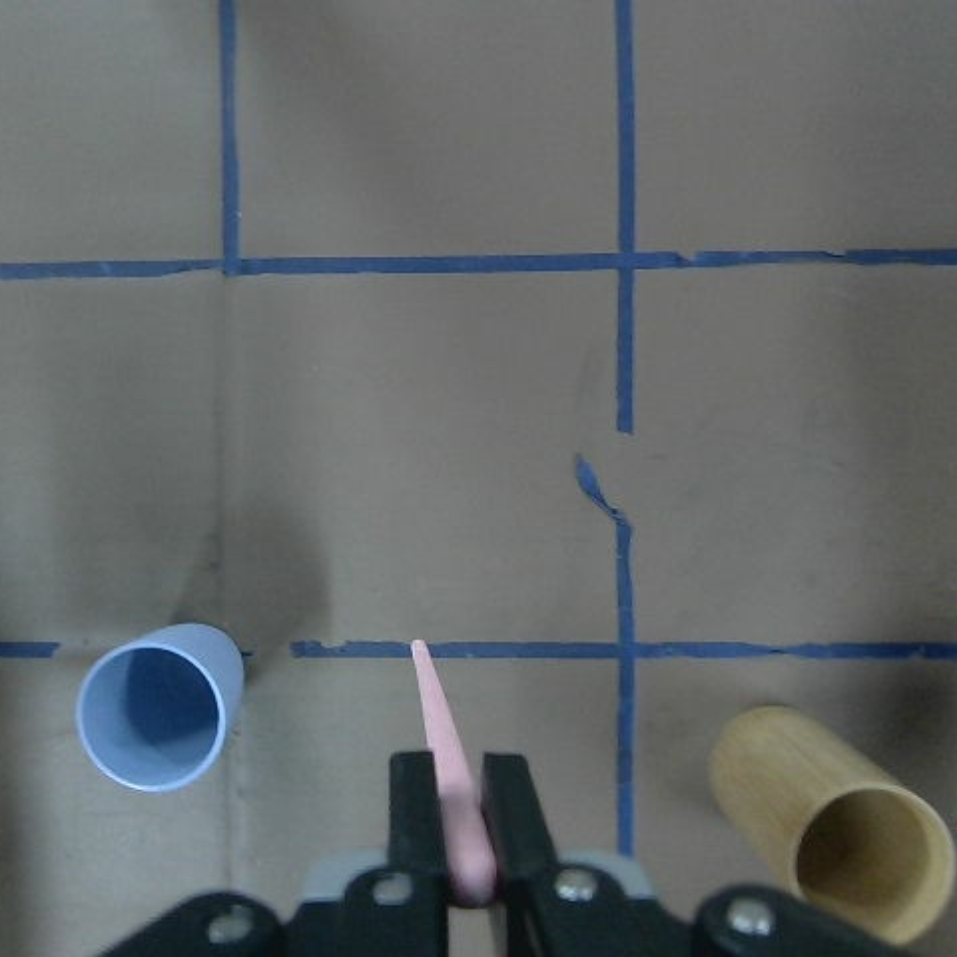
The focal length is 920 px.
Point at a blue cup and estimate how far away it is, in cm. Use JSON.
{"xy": [156, 708], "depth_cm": 56.3}
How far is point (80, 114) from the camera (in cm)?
57.2
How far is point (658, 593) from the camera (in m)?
0.572
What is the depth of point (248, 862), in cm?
59.4
